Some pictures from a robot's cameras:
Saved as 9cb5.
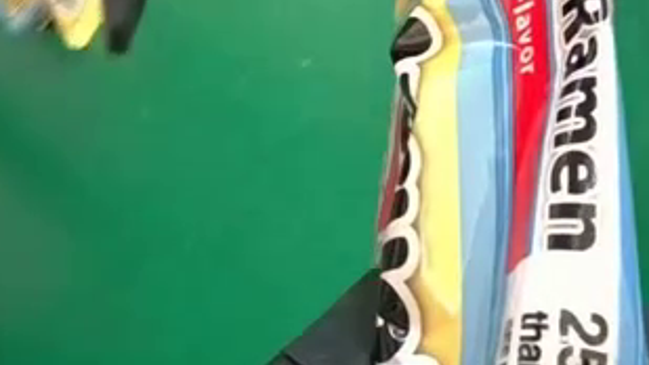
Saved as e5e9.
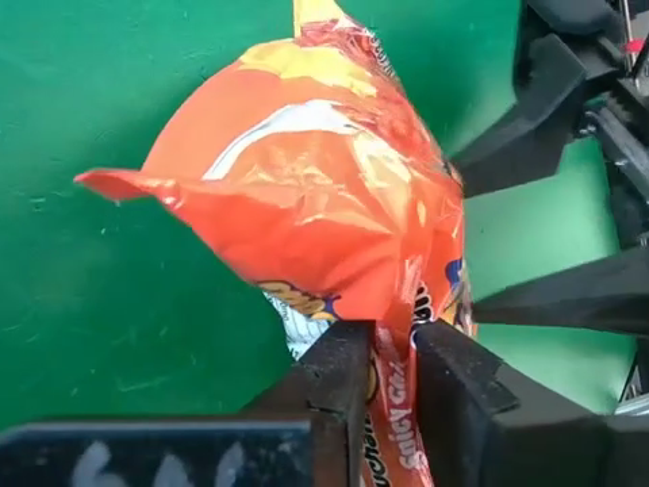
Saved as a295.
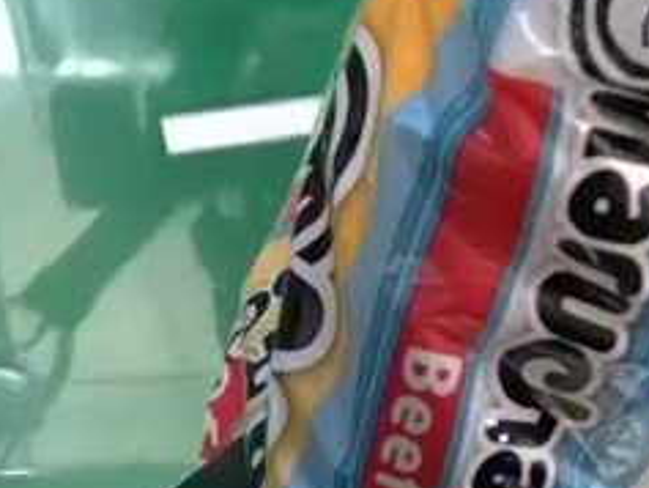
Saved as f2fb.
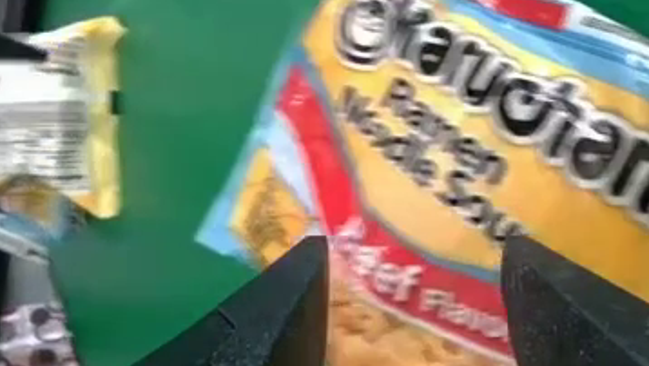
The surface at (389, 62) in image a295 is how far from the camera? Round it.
About 8 centimeters.
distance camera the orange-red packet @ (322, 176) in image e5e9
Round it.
About 9 centimeters.
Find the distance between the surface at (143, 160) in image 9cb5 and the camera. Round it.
About 44 centimeters.
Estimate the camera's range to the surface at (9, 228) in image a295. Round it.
About 23 centimeters.
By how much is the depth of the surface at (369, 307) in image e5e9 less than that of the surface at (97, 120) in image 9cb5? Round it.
39 centimeters.
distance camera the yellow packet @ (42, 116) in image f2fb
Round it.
About 36 centimeters.
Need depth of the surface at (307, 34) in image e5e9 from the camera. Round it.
About 11 centimeters.
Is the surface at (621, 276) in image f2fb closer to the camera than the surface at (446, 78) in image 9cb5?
No.
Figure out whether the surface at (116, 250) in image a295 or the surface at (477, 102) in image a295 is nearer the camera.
The surface at (477, 102) in image a295.
